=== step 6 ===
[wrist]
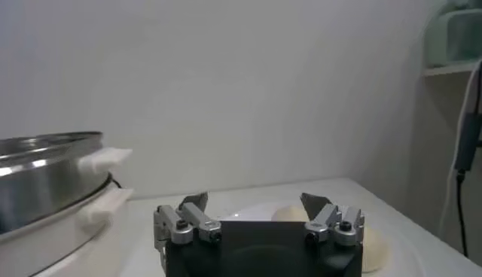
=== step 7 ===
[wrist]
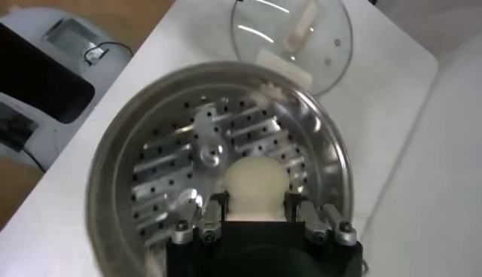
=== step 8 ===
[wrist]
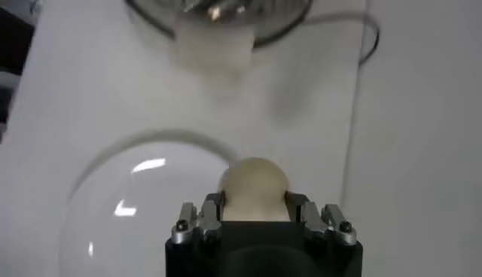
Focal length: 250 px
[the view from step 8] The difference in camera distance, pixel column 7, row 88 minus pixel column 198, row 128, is 0.38 meters.
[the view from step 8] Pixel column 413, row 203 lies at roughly 0.53 meters from the camera.
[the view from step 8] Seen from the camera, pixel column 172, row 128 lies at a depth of 0.43 meters.
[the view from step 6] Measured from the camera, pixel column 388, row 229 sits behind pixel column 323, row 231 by 0.31 meters.
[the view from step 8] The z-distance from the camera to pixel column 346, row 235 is 0.14 meters.
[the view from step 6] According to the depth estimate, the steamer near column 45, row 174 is 0.25 meters from the camera.
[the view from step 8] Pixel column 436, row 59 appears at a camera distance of 0.56 meters.
